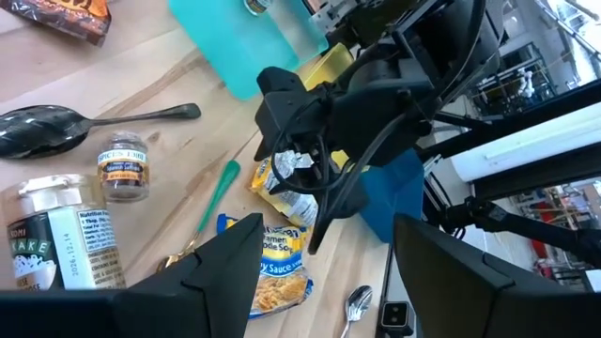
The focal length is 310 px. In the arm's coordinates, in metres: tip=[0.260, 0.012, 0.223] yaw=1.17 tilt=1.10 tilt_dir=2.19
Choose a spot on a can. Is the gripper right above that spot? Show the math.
Can: pixel (57, 220)
Spot straight below the gripper: (113, 292)
Error right in the image: about -0.062 m
Error up in the image: about 0.033 m
Image right, in the arm's axes = (cos(yaw), sin(yaw)) = (cos(1.17), sin(1.17)) = (0.390, 0.921)
Image up, in the arm's axes = (-sin(yaw), cos(yaw)) = (-0.921, 0.390)
Move = error right * image right + error up * image up = -0.062 * (0.390, 0.921) + 0.033 * (-0.921, 0.390) = (-0.055, -0.044) m
New position = tip + move = (0.260, 0.012) + (-0.055, -0.044) = (0.205, -0.032) m
Distance to move = sqrt((-0.055)^2 + (-0.044)^2) = 0.070 m
Lined up (within 0.02 m)? 0.070 >= 0.02, so no
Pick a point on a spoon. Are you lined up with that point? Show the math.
Spoon: pixel (44, 130)
Spot straight below the gripper: (113, 292)
Error right in the image: about -0.090 m
Error up in the image: about 0.115 m
Image right, in the arm's axes = (cos(yaw), sin(yaw)) = (cos(1.17), sin(1.17)) = (0.390, 0.921)
Image up, in the arm's axes = (-sin(yaw), cos(yaw)) = (-0.921, 0.390)
Move = error right * image right + error up * image up = -0.090 * (0.390, 0.921) + 0.115 * (-0.921, 0.390) = (-0.141, -0.038) m
New position = tip + move = (0.260, 0.012) + (-0.141, -0.038) = (0.119, -0.026) m
Distance to move = sqrt((-0.141)^2 + (-0.038)^2) = 0.146 m
Lined up (within 0.02 m)? 0.146 >= 0.02, so no
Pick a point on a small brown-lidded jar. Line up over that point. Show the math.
Small brown-lidded jar: pixel (124, 174)
Spot straight below the gripper: (113, 292)
Error right in the image: about -0.029 m (measured parallel to the ground, though from here the point appears right of the landing spot)
Error up in the image: about 0.087 m
Image right, in the arm's axes = (cos(yaw), sin(yaw)) = (cos(1.17), sin(1.17)) = (0.390, 0.921)
Image up, in the arm's axes = (-sin(yaw), cos(yaw)) = (-0.921, 0.390)
Move = error right * image right + error up * image up = -0.029 * (0.390, 0.921) + 0.087 * (-0.921, 0.390) = (-0.091, 0.007) m
New position = tip + move = (0.260, 0.012) + (-0.091, 0.007) = (0.169, 0.019) m
Distance to move = sqrt((-0.091)^2 + 0.007^2) = 0.091 m
Already lined up (within 0.02 m)? 0.091 >= 0.02, so no
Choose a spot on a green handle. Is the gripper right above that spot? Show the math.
Green handle: pixel (230, 173)
Spot straight below the gripper: (113, 292)
Error right in the image: about 0.095 m
Error up in the image: about 0.153 m
Image right, in the arm's axes = (cos(yaw), sin(yaw)) = (cos(1.17), sin(1.17)) = (0.390, 0.921)
Image up, in the arm's axes = (-sin(yaw), cos(yaw)) = (-0.921, 0.390)
Move = error right * image right + error up * image up = 0.095 * (0.390, 0.921) + 0.153 * (-0.921, 0.390) = (-0.104, 0.147) m
New position = tip + move = (0.260, 0.012) + (-0.104, 0.147) = (0.156, 0.159) m
Distance to move = sqrt((-0.104)^2 + 0.147^2) = 0.180 m
Lined up (within 0.02 m)? 0.180 >= 0.02, so no
